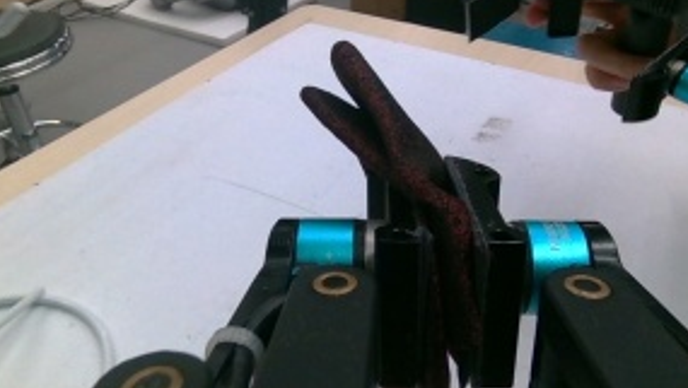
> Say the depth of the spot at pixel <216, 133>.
0.474 metres
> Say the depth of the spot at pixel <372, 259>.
0.085 metres
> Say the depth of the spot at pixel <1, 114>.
1.773 metres
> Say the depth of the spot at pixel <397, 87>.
0.545 metres
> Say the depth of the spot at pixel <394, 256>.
0.083 metres
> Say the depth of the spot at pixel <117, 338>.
0.309 metres
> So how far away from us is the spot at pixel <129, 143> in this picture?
0.462 metres
